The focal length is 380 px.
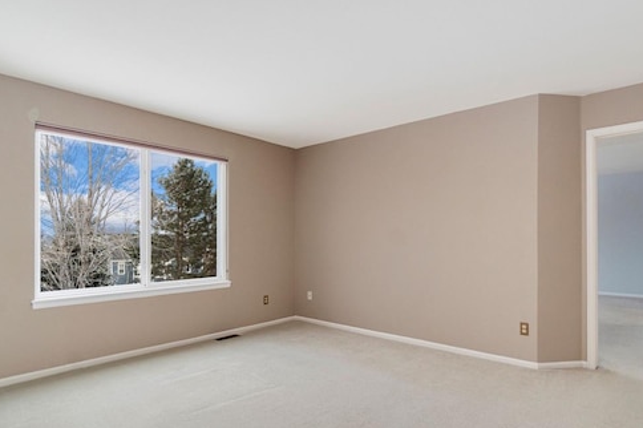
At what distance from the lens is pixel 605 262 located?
750 cm

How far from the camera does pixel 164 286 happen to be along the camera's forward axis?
13.8ft

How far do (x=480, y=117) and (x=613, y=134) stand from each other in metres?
1.15

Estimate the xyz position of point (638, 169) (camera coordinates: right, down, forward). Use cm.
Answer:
(614, -86, 696)

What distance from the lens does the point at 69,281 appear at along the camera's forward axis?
3692 mm

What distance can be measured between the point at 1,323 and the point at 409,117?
13.6ft

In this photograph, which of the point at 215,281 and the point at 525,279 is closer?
the point at 525,279

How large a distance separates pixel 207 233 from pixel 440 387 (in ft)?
10.4

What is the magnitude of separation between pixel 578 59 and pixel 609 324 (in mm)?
3887

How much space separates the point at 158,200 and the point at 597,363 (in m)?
4.71

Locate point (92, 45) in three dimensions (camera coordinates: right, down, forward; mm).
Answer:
(-1553, -1139, 2801)

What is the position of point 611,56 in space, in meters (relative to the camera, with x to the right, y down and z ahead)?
(2.11, -1.14, 2.67)

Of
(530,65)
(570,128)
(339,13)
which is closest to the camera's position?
(339,13)

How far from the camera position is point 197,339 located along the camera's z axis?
172 inches

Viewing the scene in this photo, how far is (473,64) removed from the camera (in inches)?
113

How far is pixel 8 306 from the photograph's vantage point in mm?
3235

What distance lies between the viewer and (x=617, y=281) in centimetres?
730

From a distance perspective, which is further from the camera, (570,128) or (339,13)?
(570,128)

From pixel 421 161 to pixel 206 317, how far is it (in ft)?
10.0

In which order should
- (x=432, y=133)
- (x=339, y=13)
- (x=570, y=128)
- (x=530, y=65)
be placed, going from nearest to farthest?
(x=339, y=13) → (x=530, y=65) → (x=570, y=128) → (x=432, y=133)

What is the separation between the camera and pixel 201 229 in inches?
184

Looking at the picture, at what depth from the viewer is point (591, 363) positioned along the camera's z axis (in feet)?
10.3
